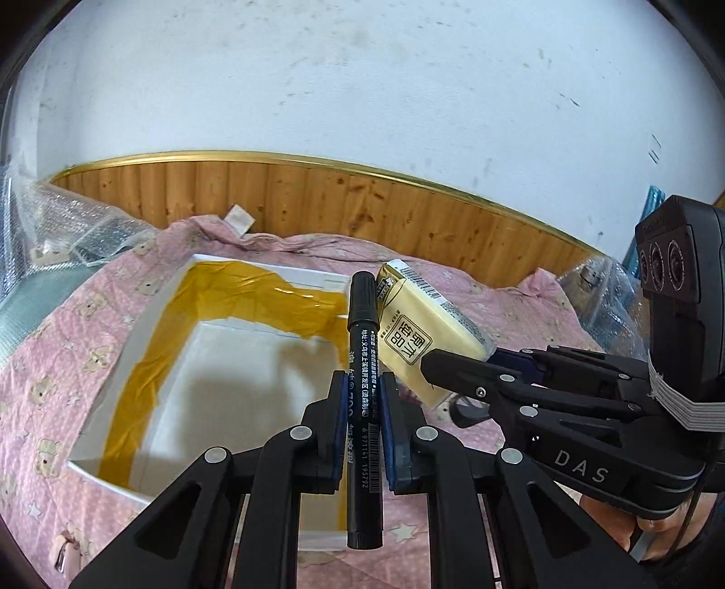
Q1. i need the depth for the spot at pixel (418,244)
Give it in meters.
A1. 0.655 m

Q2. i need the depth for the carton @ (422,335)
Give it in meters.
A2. 0.145 m

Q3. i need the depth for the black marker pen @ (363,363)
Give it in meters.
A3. 0.120 m

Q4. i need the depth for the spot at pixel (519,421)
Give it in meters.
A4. 0.075 m

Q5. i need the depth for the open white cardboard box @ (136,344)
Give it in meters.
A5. 0.209 m

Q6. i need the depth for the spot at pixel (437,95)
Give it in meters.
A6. 0.451 m

